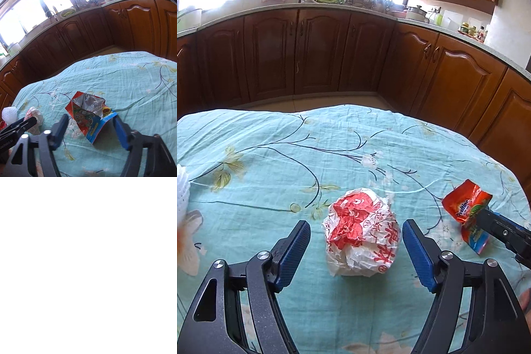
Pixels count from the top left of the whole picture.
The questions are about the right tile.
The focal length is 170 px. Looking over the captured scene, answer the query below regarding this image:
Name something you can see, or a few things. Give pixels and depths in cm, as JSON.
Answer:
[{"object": "wrapper", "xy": [469, 210], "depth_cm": 15.2}, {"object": "teal floral tablecloth", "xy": [314, 153], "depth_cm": 20.0}]

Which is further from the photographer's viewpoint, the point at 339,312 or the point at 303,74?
the point at 303,74

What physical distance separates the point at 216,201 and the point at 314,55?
117.7 centimetres

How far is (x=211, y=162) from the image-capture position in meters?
0.16

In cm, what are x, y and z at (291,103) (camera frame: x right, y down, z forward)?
(-46.7, -55.0, 111.1)

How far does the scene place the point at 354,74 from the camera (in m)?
1.15

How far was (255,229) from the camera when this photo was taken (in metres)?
0.13

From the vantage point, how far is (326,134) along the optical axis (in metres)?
0.23

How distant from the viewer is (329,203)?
0.532ft

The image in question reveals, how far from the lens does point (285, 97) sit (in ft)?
3.59

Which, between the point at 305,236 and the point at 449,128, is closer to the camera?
the point at 305,236

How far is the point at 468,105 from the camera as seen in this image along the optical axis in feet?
2.12

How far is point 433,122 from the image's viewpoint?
906mm

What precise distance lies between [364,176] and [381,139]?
7.7 centimetres

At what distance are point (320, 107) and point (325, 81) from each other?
217mm

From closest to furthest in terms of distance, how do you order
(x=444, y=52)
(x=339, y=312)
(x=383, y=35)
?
(x=339, y=312)
(x=444, y=52)
(x=383, y=35)

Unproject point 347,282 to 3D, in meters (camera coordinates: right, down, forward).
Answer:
(-0.005, 0.087, 0.119)

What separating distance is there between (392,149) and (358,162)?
2.39 inches
